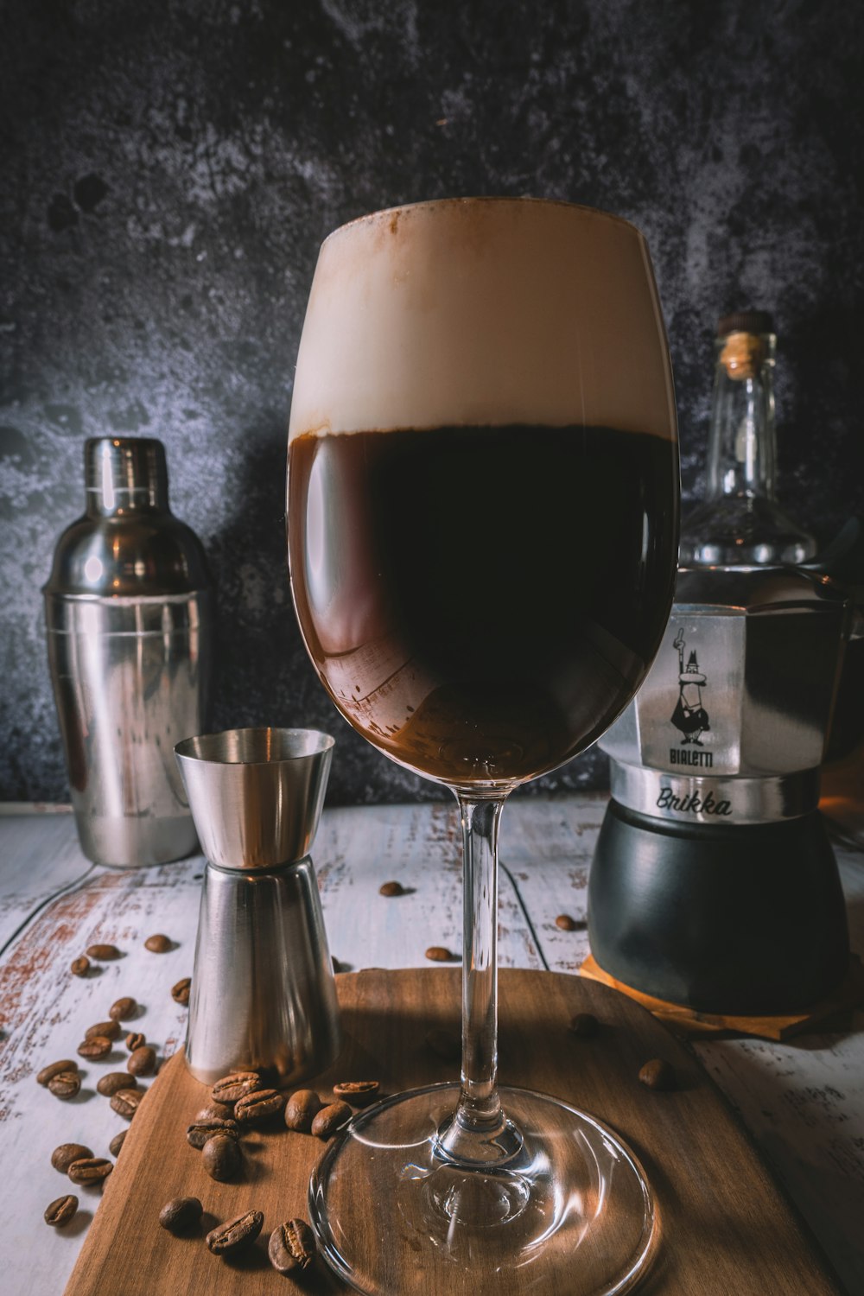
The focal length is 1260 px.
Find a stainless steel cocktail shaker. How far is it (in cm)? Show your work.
Position in the image: (129, 655)
Edge pixels: (124, 437), (132, 865)
Span in the image = √((132 − 124)² + (865 − 437)²) = 428 px
True span ≈ 19.9 cm
Distance = focal length × true span / span in the image = 1260 × 19.9 / 428 = 58.6 cm
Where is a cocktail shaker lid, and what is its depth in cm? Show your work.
Position in the image: (127, 530)
Edge pixels: (123, 437), (129, 598)
Span in the image = √((129 − 123)² + (598 − 437)²) = 161 px
True span ≈ 7.5 cm
Distance = focal length × true span / span in the image = 1260 × 7.5 / 161 = 58.7 cm
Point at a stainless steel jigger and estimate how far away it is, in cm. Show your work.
Position in the image: (261, 905)
Edge pixels: (256, 728), (282, 1083)
Span in the image = √((282 − 256)² + (1083 − 728)²) = 356 px
True span ≈ 10.6 cm
Distance = focal length × true span / span in the image = 1260 × 10.6 / 356 = 37.5 cm
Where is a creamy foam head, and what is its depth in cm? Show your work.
Position in the image: (483, 323)
Edge pixels: (305, 326), (659, 318)
Span in the image = √((659 − 305)² + (326 − 318)²) = 354 px
True span ≈ 8.2 cm
Distance = focal length × true span / span in the image = 1260 × 8.2 / 354 = 29.2 cm
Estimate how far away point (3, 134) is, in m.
0.625
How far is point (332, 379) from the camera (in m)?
0.303
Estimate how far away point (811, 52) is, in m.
0.647
